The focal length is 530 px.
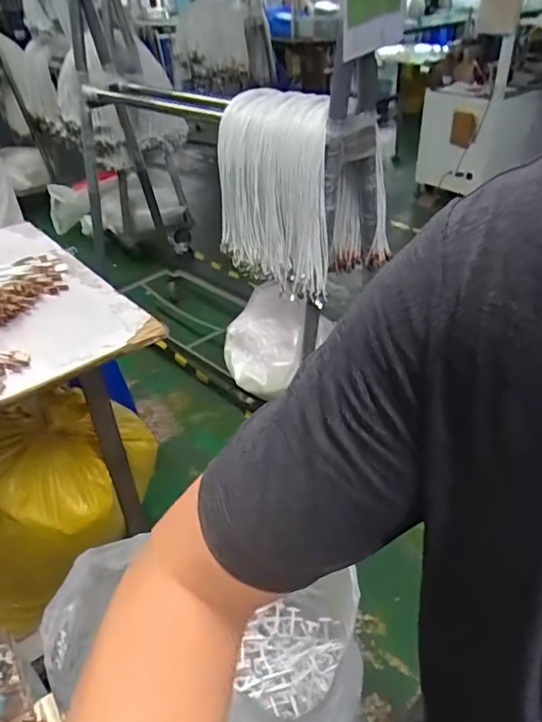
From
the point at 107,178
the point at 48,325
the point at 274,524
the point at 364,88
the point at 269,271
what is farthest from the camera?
the point at 107,178

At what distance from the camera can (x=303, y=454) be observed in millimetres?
277

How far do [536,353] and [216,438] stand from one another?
5.437ft

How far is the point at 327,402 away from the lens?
0.271 metres

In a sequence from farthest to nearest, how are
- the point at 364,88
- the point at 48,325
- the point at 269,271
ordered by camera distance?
1. the point at 269,271
2. the point at 364,88
3. the point at 48,325

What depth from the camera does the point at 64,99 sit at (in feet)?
7.693

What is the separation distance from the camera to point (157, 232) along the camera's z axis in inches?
110.95

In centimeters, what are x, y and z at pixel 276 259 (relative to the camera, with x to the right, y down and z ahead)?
(1.4, -27.4, 144.3)

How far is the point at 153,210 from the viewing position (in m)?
2.573

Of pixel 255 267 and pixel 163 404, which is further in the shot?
pixel 163 404

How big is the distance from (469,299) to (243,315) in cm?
147.3

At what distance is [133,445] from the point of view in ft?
3.355

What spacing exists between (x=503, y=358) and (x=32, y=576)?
1.059m

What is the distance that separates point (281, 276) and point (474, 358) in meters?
1.252

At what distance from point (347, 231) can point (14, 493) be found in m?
1.019

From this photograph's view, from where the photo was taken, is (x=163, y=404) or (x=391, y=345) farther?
(x=163, y=404)

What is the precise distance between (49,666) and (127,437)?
0.443m

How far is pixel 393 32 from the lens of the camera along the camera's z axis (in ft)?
4.187

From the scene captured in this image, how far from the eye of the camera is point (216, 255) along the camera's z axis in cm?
282.9

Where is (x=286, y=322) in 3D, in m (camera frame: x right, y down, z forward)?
(0.048, -0.116, 1.603)

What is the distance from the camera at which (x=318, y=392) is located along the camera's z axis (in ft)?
0.898

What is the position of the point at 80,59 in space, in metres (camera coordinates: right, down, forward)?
(-0.825, -1.304, 2.310)

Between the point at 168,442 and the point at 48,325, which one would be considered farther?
the point at 168,442
